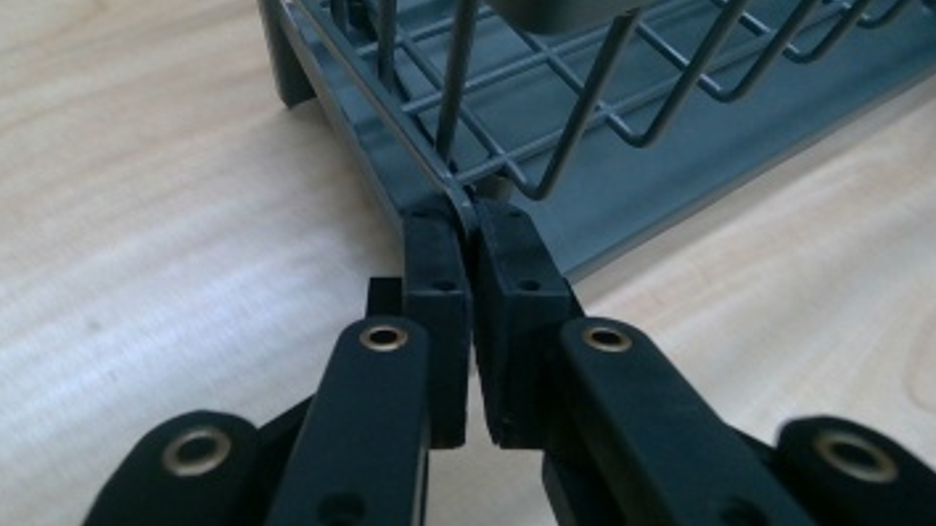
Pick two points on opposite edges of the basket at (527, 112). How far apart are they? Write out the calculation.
True size ≈ 20.3 cm
Opposite edges: (278, 85), (908, 85)
Size in the image = 908 − 278 = 630 px
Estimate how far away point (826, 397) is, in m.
0.15
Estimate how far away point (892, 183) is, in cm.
18.7
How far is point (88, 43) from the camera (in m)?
0.19
